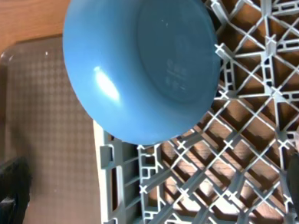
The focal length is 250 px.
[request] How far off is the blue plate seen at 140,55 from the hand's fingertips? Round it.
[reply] 13 cm.
